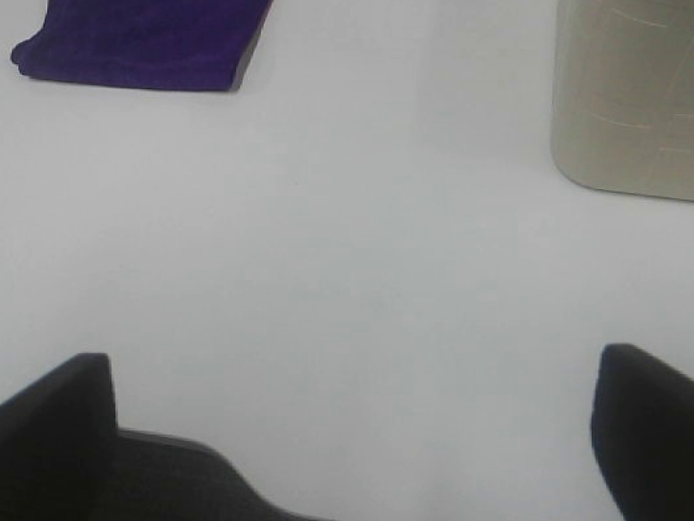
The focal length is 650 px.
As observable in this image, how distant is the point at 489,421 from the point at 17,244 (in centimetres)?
30.7

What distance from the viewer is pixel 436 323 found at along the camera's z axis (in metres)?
0.372

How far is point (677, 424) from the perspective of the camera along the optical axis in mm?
95

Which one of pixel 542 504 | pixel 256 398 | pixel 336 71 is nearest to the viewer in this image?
pixel 542 504

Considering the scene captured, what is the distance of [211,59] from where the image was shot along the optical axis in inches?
19.18

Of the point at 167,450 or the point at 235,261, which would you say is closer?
the point at 167,450

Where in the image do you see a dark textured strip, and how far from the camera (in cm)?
(168, 511), 33.3 cm

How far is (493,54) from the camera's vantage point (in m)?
0.478

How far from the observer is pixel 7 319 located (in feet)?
1.291

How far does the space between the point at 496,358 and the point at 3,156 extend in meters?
0.358

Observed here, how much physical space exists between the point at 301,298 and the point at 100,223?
14.5 cm

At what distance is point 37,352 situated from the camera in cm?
38.1

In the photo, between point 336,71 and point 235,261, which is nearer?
point 235,261

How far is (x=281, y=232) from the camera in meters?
0.411

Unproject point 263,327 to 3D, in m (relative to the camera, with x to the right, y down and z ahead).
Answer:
(-0.048, 0.038, 0.379)

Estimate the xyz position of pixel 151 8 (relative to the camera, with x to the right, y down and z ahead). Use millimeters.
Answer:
(-158, -203, 524)

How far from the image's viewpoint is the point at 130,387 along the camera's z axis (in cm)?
36.6

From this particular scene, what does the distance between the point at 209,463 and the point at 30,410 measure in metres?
0.263
